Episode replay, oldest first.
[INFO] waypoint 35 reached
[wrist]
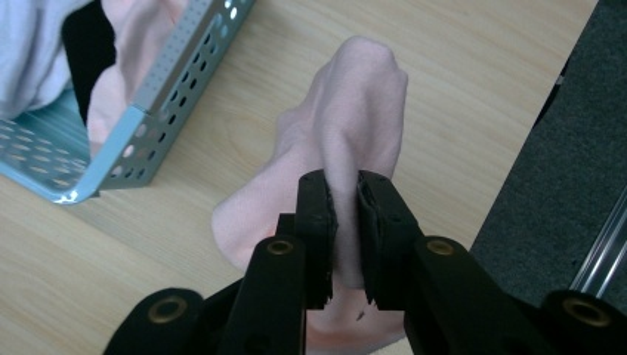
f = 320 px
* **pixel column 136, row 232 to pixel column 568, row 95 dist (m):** 1.141
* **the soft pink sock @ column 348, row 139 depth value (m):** 0.105
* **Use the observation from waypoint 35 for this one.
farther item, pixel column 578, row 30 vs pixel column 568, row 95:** pixel column 568, row 95
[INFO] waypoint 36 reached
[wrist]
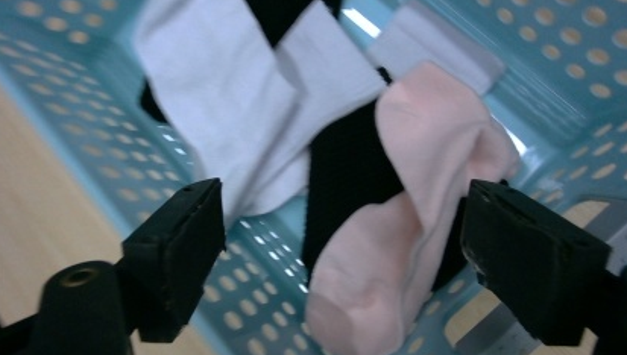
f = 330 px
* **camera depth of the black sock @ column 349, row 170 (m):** 0.176
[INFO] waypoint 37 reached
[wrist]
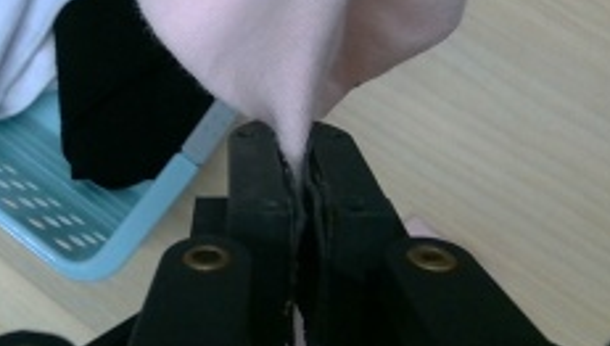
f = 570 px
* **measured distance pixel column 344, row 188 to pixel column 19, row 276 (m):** 0.268
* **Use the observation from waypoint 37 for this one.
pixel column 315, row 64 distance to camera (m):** 0.098
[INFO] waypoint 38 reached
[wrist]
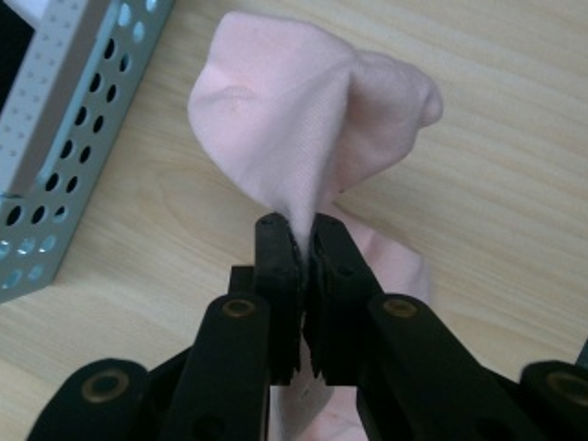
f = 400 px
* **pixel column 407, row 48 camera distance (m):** 0.193
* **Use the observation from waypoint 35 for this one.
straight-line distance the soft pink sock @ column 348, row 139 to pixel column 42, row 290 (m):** 0.284
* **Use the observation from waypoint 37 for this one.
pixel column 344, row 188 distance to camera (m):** 0.085
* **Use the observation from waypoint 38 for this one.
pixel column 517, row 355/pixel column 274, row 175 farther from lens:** pixel column 517, row 355
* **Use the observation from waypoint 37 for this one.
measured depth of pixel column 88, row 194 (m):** 0.298
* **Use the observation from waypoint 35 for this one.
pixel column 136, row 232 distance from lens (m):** 0.250
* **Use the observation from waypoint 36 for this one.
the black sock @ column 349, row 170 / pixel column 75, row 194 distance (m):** 0.202
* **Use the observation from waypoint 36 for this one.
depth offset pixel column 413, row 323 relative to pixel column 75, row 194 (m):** -0.078
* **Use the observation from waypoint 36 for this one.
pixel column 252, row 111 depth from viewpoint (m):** 0.184
